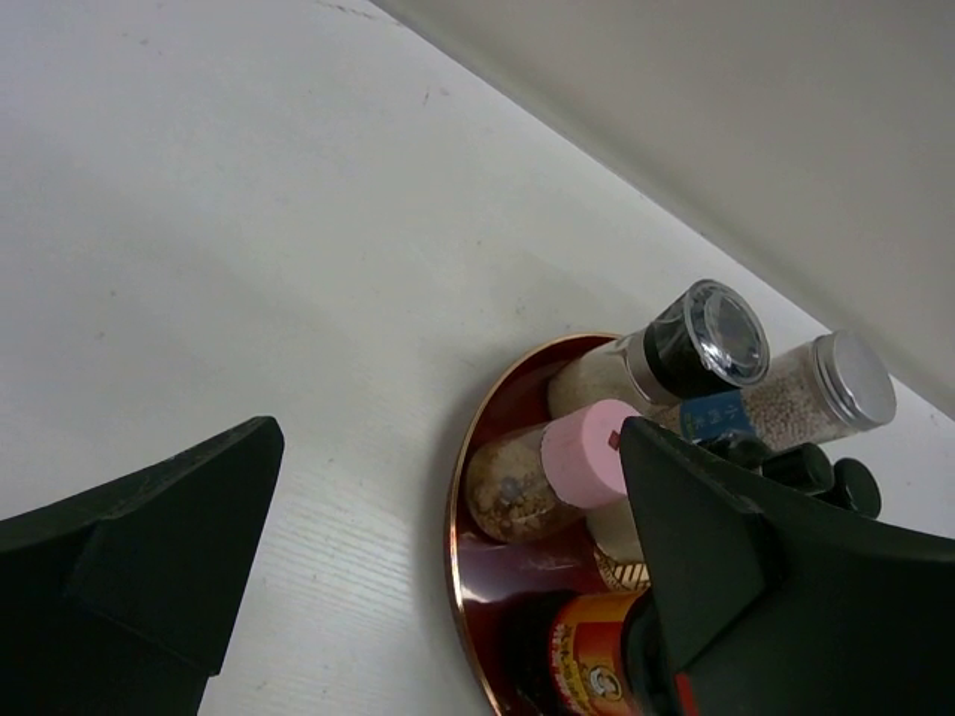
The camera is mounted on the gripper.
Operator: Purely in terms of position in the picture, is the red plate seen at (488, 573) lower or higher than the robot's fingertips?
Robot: Lower.
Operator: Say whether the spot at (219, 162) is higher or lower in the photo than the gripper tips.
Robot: Higher.
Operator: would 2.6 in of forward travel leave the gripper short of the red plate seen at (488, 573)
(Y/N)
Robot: N.
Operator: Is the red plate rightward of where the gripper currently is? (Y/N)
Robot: Y.
